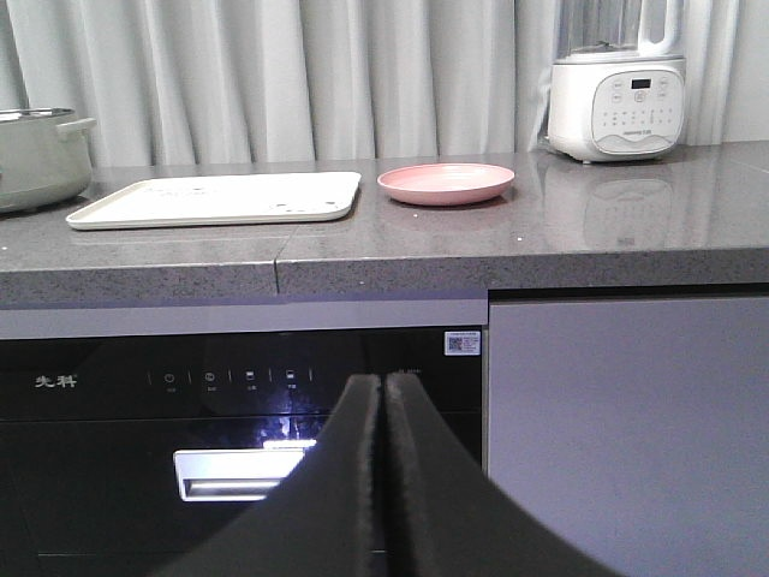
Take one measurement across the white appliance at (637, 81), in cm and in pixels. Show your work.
Actual size ≈ 21.3 cm
Endpoints: (552, 81), (684, 81)
Size in the image = 684 − 552 = 132 px
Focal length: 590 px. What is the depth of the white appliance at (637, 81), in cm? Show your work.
Distance from the camera = focal length × actual size / size in the image = 590 × 21.3 / 132 = 95.2 cm
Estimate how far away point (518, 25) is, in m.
1.15
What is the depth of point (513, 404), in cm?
69.2
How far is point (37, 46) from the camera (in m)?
1.19
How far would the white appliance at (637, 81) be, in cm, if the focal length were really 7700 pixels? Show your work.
Distance from the camera = focal length × actual size / size in the image = 7700 × 21.3 / 132 = 1242.5 cm
